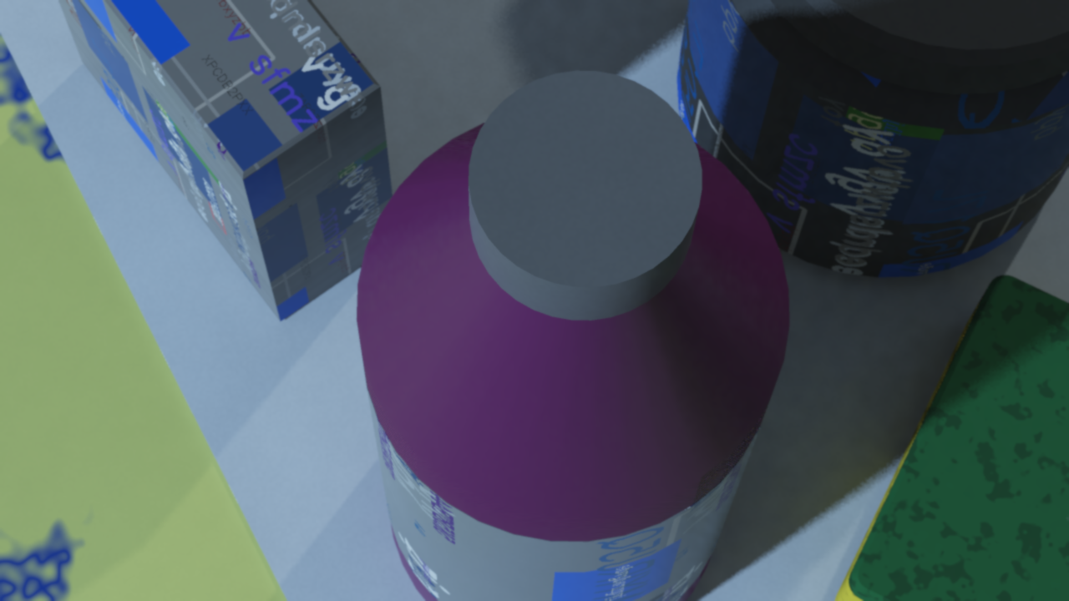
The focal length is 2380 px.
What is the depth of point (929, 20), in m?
0.38
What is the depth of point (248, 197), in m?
0.41
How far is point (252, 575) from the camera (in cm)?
45.4
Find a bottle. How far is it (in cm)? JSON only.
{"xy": [568, 349], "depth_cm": 32.1}
